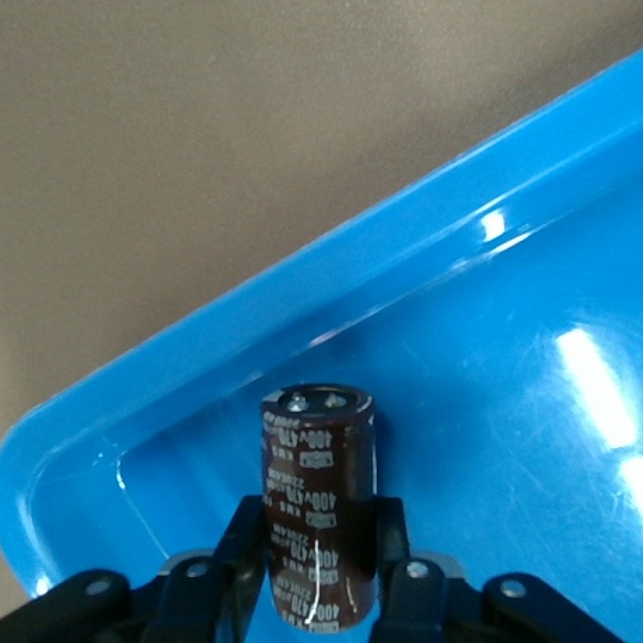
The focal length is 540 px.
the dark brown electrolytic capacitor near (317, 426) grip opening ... 28 millimetres.
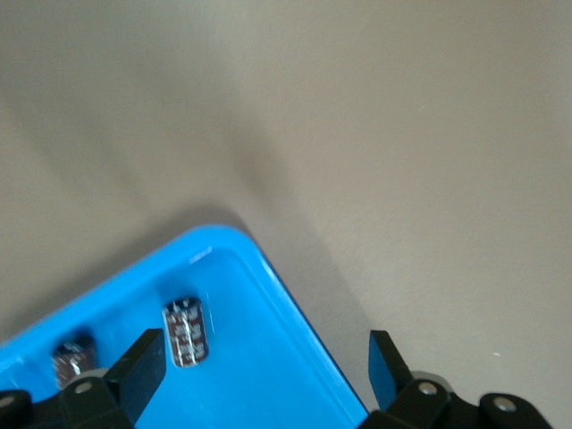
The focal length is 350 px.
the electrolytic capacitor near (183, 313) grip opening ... 26 millimetres.
